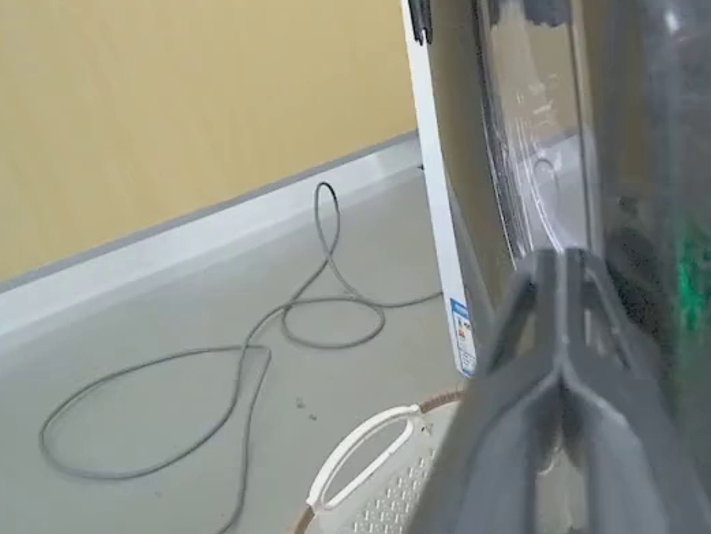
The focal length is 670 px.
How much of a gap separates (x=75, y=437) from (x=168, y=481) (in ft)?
0.527

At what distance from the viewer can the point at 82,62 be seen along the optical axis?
102.1 centimetres

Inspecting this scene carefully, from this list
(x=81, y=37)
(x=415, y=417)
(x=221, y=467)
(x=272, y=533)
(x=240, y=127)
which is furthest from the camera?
(x=240, y=127)

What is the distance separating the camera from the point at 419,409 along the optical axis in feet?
1.967

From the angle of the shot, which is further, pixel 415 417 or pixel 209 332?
pixel 209 332

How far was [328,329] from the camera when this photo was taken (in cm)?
99.6

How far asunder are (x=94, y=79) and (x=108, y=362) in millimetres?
389

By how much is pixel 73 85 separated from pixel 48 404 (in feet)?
1.389

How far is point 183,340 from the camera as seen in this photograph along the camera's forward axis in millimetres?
1046

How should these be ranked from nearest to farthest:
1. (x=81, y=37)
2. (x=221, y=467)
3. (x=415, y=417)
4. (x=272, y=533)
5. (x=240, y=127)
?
(x=415, y=417)
(x=272, y=533)
(x=221, y=467)
(x=81, y=37)
(x=240, y=127)

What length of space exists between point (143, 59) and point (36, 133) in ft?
0.561

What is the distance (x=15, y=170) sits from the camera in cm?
104.4

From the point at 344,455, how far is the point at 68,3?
741 mm

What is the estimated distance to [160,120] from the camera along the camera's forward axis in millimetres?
1106

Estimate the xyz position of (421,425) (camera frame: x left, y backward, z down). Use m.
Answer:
(-0.058, -0.606, 0.140)

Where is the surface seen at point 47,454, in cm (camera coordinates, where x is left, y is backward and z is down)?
(34.7, -90.8, 21.6)

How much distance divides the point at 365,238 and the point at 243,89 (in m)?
0.306

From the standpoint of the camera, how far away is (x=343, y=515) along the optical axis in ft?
1.858

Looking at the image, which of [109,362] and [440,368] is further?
[109,362]

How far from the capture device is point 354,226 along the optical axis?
1.243 metres

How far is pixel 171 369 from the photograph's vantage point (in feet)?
3.269

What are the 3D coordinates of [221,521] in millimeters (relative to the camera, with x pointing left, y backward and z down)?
(131, -760, 260)

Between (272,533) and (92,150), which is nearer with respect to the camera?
(272,533)
